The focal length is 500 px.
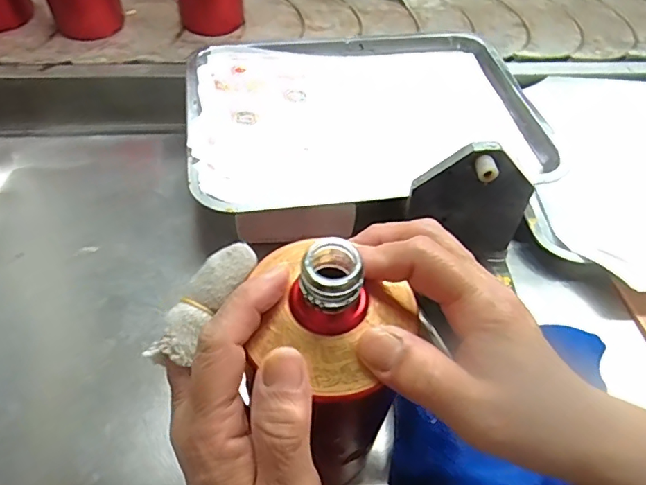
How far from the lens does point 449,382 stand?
18.9cm

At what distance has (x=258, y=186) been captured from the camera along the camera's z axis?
435 mm

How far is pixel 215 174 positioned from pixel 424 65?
303 millimetres

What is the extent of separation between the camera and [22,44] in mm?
596

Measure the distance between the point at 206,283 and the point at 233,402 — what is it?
0.179 ft

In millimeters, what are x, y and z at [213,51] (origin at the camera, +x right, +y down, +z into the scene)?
(-121, -212, 551)

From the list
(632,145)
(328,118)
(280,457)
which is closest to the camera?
(280,457)

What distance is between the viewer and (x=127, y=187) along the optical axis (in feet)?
1.758

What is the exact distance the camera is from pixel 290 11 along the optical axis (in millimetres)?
676

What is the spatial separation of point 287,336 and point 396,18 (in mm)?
604

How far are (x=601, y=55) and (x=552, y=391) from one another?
626 mm

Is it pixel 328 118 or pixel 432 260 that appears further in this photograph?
pixel 328 118

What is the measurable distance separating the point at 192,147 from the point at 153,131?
0.553ft

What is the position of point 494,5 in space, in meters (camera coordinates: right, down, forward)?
(0.251, -0.346, 0.724)

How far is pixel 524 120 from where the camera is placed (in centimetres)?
50.2

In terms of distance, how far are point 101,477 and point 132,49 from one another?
0.487 metres

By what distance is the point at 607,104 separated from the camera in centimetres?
63.0

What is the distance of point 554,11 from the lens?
737mm

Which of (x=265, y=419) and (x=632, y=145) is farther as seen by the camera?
(x=632, y=145)

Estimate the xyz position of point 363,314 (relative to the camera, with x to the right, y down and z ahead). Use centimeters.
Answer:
(1.8, 3.1, 21.4)

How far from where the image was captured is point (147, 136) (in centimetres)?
56.1

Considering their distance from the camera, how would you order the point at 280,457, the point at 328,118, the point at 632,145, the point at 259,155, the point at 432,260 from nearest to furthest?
the point at 280,457
the point at 432,260
the point at 259,155
the point at 328,118
the point at 632,145
